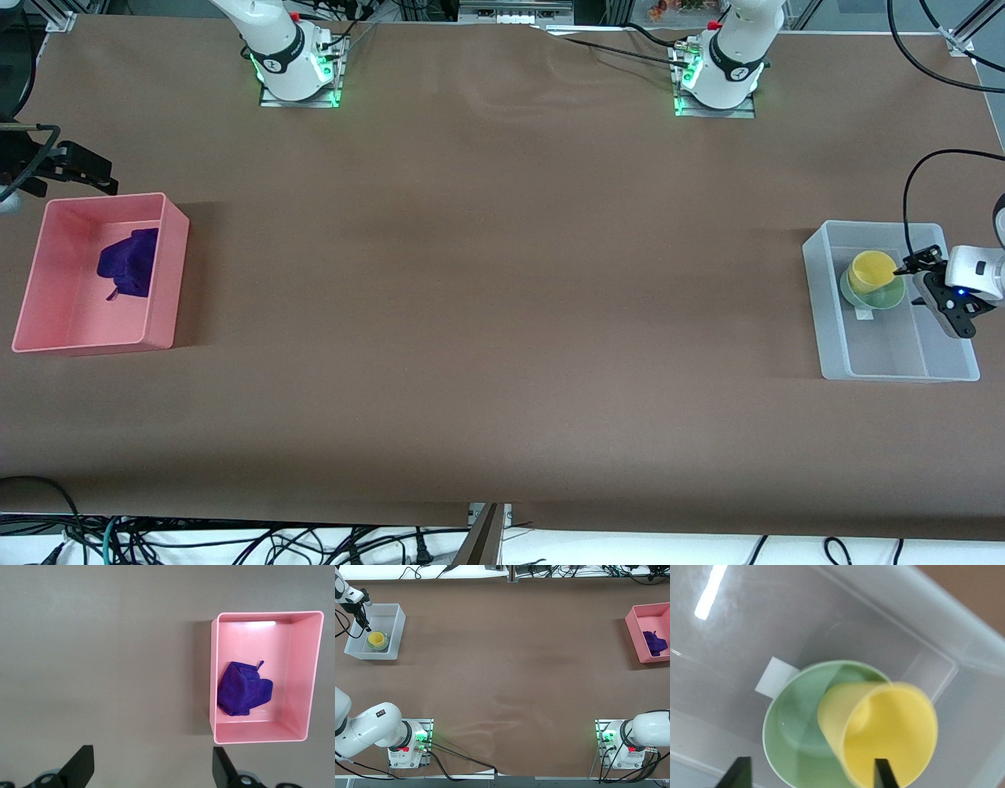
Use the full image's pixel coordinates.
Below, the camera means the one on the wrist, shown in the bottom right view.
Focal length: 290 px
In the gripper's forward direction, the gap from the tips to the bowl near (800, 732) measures 0.12 m.
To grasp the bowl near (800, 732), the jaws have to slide left.
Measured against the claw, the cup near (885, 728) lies right.
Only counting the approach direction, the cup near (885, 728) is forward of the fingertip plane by 0.09 m.
